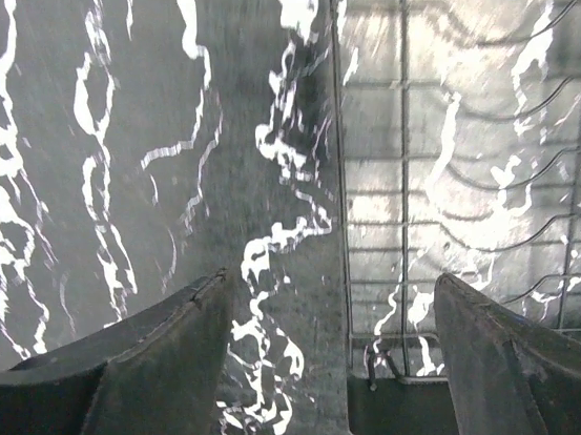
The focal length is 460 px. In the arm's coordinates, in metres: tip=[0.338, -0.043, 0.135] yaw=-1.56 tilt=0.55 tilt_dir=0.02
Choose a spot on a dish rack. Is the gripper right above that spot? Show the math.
Dish rack: at (565, 147)
Spot straight below the gripper: (336, 191)
Error right in the image ~ 0.128 m
Error up in the image ~ 0.026 m
Image right, in the arm's axes = (cos(yaw), sin(yaw)) = (cos(-1.56), sin(-1.56)) = (0.011, -1.000)
Image up, in the arm's axes = (-sin(yaw), cos(yaw)) = (1.000, 0.011)
Move = error right * image right + error up * image up = 0.128 * (0.011, -1.000) + 0.026 * (1.000, 0.011) = (0.027, -0.128) m
Target = tip + move = (0.338, -0.043) + (0.027, -0.128) = (0.365, -0.171) m
Length of the move = sqrt(0.027**2 + (-0.128)**2) = 0.131 m
Lined up (within 0.02 m)? 0.131 >= 0.02, so no
